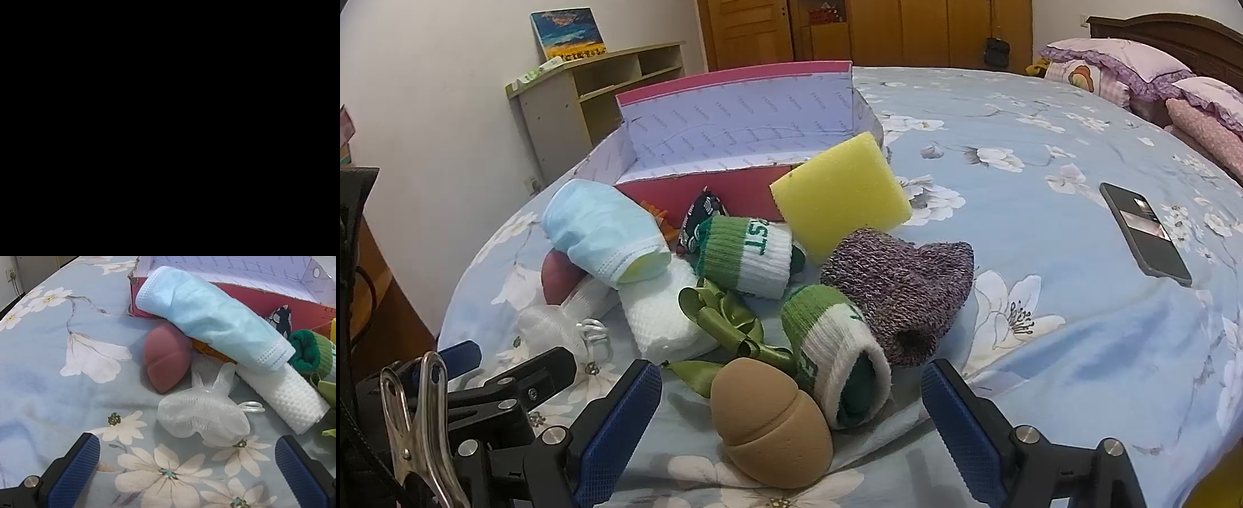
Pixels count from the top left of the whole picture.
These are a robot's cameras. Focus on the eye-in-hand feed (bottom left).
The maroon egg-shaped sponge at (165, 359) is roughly 4.0 centimeters across.
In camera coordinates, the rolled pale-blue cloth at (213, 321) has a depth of 14.8 centimeters.
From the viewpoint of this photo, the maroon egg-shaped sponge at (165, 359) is 15.5 centimeters away.
